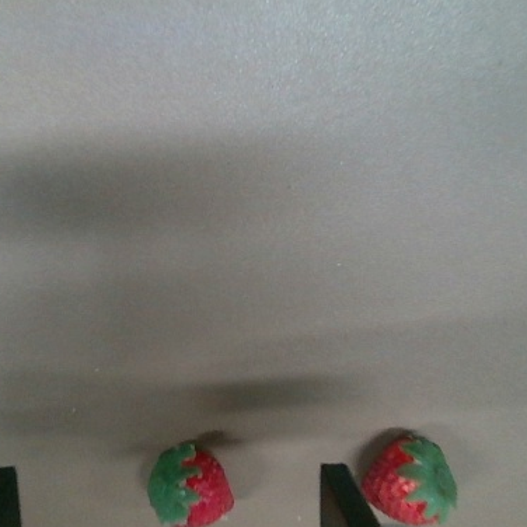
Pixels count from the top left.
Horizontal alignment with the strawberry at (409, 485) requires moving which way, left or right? right
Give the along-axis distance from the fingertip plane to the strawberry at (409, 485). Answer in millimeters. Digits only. 27
